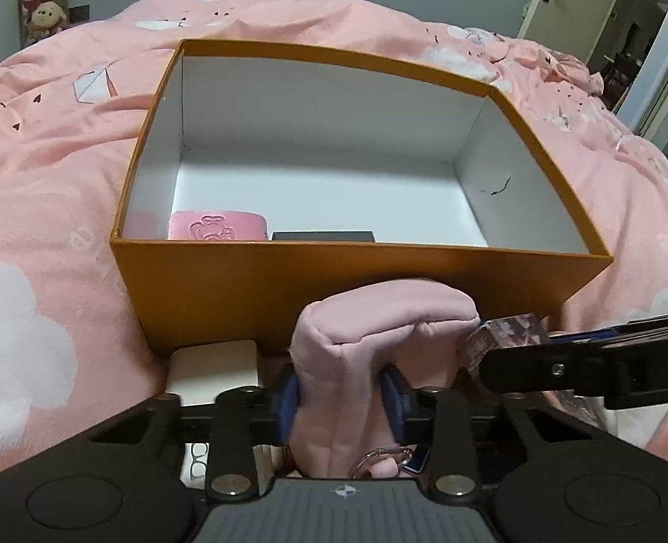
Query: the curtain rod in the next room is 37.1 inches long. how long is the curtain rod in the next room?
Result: 37.1 inches
Query: Estimate the camera's range to the soft pink pouch at (379, 330). Answer in inches.
Result: 5.4
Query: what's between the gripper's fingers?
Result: a soft pink pouch
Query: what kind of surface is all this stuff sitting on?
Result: a bed with pink patterned bedding
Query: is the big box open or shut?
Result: open
Query: Is the spot at (213, 365) less than 4.1 in from the camera?
Result: no
Query: For this image, determine the depth of the open orange box at (343, 278). Answer in inches.
Result: 7.2
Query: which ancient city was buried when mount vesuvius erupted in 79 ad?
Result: the roman city of pompeii was buried by the eruption.
Query: how far away is the pink case at (218, 225) from the camera in this shot
Answer in inches.
Result: 10.7
